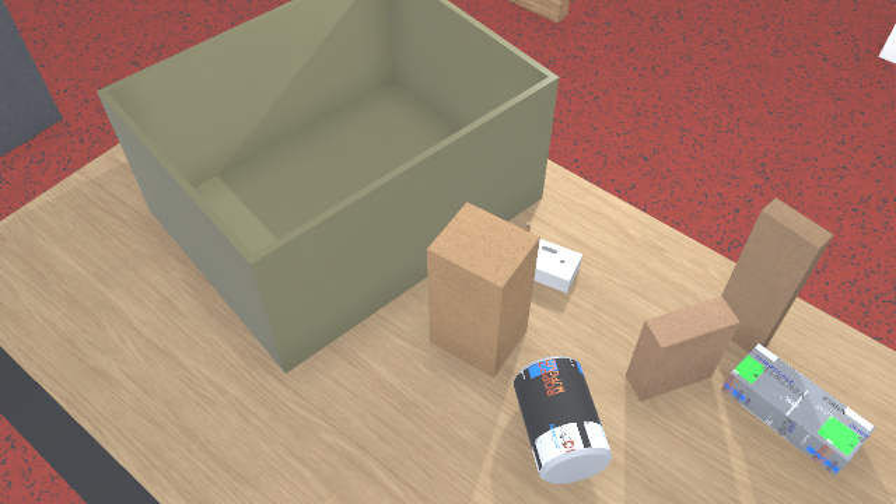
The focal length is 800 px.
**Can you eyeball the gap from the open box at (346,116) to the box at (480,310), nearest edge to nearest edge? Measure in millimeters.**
53

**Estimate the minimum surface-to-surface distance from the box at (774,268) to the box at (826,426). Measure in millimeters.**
8

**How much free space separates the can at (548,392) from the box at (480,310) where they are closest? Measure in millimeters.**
29

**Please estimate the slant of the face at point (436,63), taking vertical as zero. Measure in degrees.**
0

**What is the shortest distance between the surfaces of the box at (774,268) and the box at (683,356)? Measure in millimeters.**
43

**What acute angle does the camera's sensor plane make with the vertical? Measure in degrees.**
52

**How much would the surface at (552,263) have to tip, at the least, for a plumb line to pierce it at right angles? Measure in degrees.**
0

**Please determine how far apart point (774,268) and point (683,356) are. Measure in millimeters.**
127

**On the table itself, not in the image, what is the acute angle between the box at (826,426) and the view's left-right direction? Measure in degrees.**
46

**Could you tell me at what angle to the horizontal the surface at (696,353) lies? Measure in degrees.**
90

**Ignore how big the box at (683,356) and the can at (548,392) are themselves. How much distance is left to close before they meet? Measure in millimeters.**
58

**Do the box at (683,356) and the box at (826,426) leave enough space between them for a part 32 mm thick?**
no

